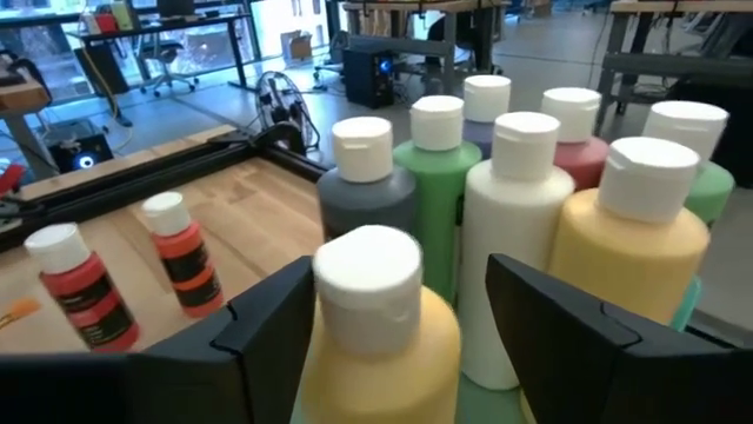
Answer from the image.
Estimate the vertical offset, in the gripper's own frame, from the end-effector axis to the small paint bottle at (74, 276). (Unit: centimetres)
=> down by 7.0 centimetres
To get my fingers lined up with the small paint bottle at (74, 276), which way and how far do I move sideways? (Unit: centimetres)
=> left by 20.2 centimetres
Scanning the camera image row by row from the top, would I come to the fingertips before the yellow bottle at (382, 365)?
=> yes
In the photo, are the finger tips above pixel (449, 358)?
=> yes
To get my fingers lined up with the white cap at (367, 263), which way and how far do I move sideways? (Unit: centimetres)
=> left by 1.2 centimetres
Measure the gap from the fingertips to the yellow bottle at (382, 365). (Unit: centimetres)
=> about 2.7 centimetres
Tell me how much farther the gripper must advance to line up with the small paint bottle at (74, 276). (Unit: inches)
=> about 4.5 inches
